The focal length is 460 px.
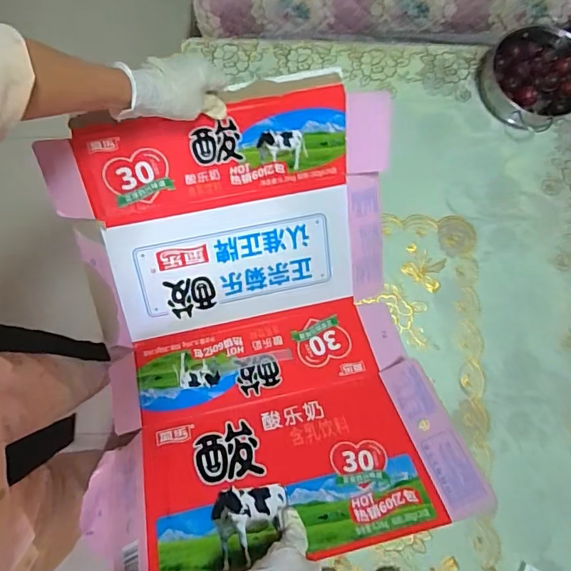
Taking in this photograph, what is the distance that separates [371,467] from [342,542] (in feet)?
0.307

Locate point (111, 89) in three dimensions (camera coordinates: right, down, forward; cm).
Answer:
(-16.2, -18.2, 40.8)

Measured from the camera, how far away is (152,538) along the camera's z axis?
0.541 m

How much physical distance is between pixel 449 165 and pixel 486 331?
0.943 feet

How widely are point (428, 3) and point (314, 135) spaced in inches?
28.69

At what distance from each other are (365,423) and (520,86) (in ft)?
2.117

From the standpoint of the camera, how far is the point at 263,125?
0.570m

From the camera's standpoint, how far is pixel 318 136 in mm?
601

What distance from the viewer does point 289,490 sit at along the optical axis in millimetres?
576

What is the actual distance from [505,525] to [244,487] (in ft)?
1.348

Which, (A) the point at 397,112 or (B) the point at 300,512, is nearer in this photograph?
(B) the point at 300,512

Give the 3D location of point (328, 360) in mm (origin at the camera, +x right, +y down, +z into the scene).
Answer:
(61, 109, 689)

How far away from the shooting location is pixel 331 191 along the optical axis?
64.5 centimetres

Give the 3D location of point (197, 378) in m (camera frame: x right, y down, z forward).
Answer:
(-0.127, 0.132, 0.661)

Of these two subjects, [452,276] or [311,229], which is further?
[452,276]

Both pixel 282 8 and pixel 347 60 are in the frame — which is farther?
pixel 282 8

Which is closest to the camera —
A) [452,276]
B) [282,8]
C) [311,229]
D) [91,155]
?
[91,155]

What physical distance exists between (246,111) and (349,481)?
46.9 centimetres

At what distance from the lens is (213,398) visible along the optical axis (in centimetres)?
65.0

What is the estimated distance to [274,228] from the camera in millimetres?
650

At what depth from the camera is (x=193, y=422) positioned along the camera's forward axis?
0.632 m

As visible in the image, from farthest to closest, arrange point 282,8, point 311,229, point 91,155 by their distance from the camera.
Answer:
point 282,8
point 311,229
point 91,155

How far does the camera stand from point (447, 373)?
0.750 meters
